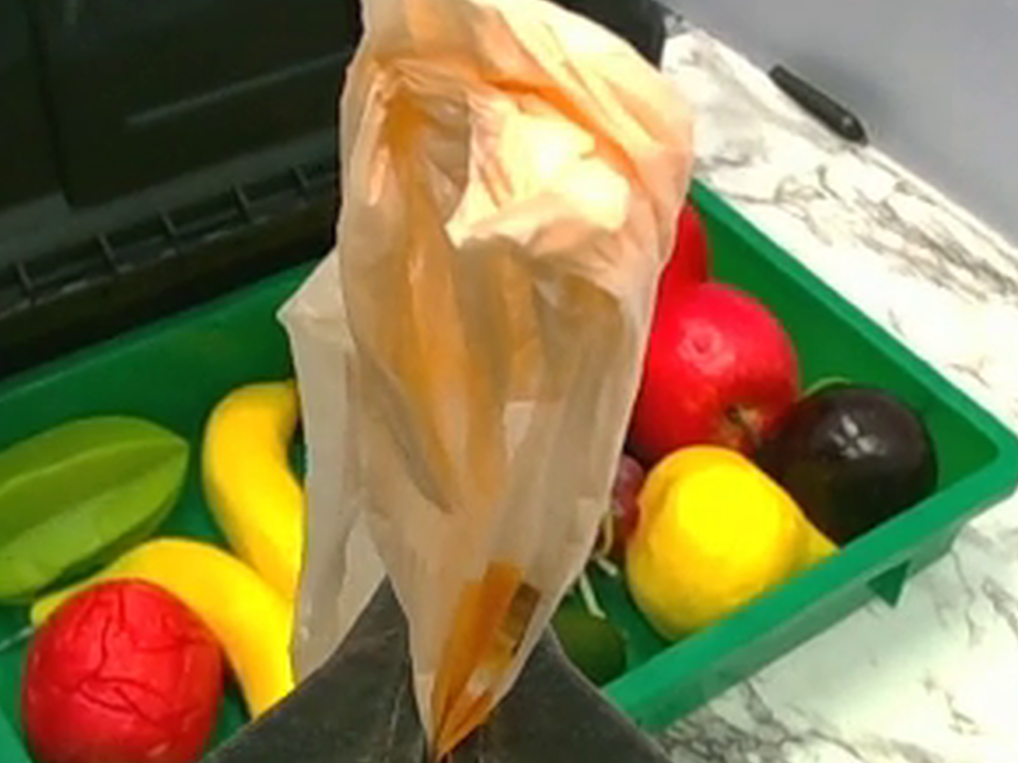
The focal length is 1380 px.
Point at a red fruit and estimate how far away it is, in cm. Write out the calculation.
Location: (127, 670)
Edges: (22, 687), (222, 687)
Size in pixels = 222 - 22 = 200 px
Actual size ≈ 6.3 cm
Distance = focal length * actual size / size in pixels = 1380 * 6.3 / 200 = 43.5 cm
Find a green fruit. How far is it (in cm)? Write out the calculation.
Location: (78, 491)
Edges: (31, 439), (95, 560)
Size in pixels = sqrt((95 - 31)^2 + (560 - 439)^2) = 137 px
Actual size ≈ 5.3 cm
Distance = focal length * actual size / size in pixels = 1380 * 5.3 / 137 = 53.4 cm
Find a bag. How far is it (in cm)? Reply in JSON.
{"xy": [467, 334], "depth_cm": 8.6}
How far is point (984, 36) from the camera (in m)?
0.686
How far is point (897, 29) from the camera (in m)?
0.735
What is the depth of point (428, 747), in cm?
9.2
